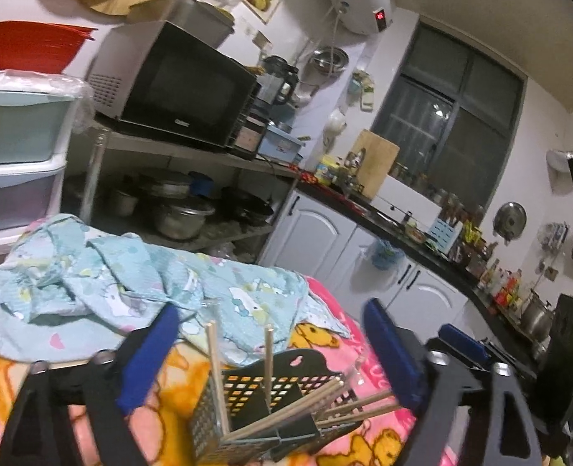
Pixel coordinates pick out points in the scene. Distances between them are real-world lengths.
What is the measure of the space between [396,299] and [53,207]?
158.3 cm

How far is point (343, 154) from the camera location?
1.922 m

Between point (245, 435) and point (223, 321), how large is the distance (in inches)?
9.07

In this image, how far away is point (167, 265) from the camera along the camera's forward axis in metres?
0.414

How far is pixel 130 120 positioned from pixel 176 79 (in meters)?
0.151

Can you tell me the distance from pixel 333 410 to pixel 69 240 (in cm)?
51.6

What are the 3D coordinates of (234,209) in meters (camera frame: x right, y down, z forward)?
(-0.277, -0.128, 1.356)

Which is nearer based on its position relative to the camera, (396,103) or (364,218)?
(364,218)

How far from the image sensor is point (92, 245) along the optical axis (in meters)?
0.360

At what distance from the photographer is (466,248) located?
155.7 centimetres

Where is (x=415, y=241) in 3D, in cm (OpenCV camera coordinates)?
(85.5, 5.3, 155.7)

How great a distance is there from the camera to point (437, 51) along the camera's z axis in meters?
1.591

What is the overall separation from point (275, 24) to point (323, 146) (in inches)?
38.59

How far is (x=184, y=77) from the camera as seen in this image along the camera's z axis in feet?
1.699

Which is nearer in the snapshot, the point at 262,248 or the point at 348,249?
the point at 348,249

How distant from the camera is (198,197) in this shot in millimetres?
971

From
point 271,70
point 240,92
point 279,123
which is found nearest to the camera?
point 240,92

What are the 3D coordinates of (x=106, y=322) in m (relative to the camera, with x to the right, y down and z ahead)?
(-0.259, 0.130, 0.291)

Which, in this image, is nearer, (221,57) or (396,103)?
(221,57)

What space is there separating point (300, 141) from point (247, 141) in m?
0.478

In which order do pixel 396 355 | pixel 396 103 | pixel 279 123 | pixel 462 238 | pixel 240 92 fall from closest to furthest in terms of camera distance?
pixel 396 355
pixel 240 92
pixel 279 123
pixel 462 238
pixel 396 103

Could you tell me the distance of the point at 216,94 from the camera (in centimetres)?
63.3

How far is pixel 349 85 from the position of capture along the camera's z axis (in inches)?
64.08
